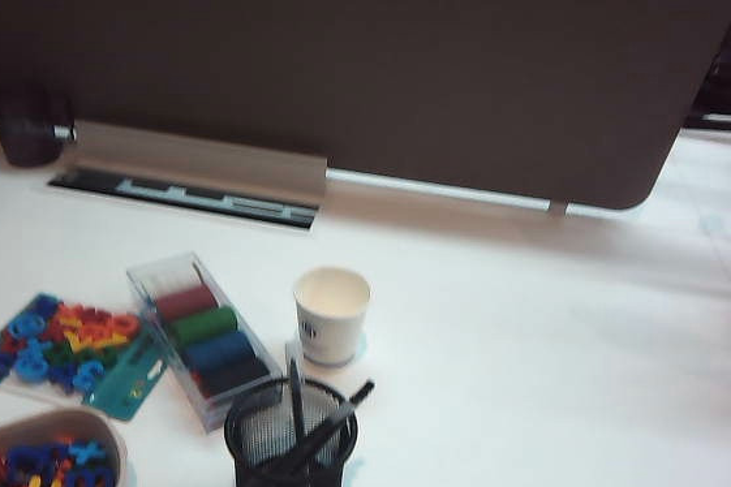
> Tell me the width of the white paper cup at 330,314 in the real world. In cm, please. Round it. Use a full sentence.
To fit around the white paper cup at 330,314, the fingers should spread 6 centimetres.
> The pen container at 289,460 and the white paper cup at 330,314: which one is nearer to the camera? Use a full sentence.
Between the pen container at 289,460 and the white paper cup at 330,314, the one more in the foreground is the pen container.
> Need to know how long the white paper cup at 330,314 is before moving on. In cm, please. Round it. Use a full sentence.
From one end to the other, the white paper cup at 330,314 is roughly 10 centimetres.
